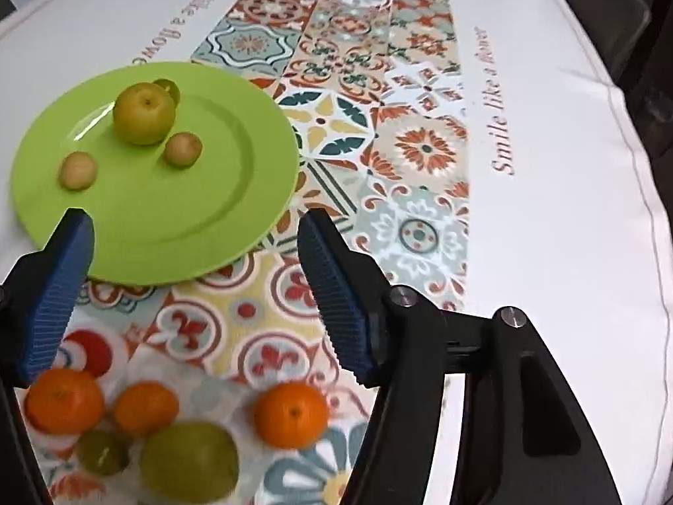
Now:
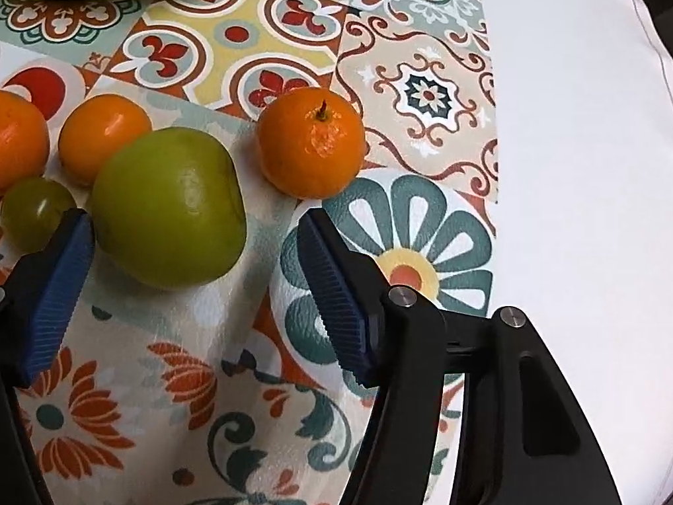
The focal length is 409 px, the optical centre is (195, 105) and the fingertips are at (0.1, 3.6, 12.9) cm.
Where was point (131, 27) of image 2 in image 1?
[162, 300]
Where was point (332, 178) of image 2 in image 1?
[303, 439]
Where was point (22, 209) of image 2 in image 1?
[91, 451]
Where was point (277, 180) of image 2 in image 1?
[264, 440]
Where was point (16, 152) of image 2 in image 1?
[83, 414]
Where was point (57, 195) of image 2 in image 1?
[115, 443]
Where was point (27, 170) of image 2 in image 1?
[91, 423]
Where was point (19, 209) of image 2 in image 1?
[88, 450]
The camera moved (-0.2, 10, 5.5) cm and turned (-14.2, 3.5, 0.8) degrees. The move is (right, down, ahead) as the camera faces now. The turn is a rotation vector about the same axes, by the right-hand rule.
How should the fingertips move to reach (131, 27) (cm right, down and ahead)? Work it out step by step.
In image 1: (162, 300)
Lens distortion: too large to triangulate
Estimated depth ≈ 20.0 cm
Right of the camera = (x − centre x) × depth / focal length = (131 − 195) × 20.0 / 409 = -3.1 cm
Down from the camera = (y − centre y) × depth / focal length = (27 − 105) × 20.0 / 409 = -3.8 cm
From the fingertips = (right, down, depth) − fingertips = (-3.1, -3.8, 20.0) − (0.1, 3.6, 12.9) = (-3.2, -7.4, 7.1) cm
Would the fingertips close on that exact spot? no
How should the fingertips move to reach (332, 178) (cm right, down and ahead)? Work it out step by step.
In image 1: (303, 439)
Lens distortion: too large to triangulate
Estimated depth ≈ 12.7 cm
Right of the camera ≈ 4.5 cm
Down from the camera ≈ 2.4 cm
From the fingertips = (right, down, depth) − fingertips = (4.5, 2.4, 12.7) − (0.1, 3.6, 12.9) = (4.4, -1.2, -0.2) cm
Would the fingertips close on that exact spot? maybe
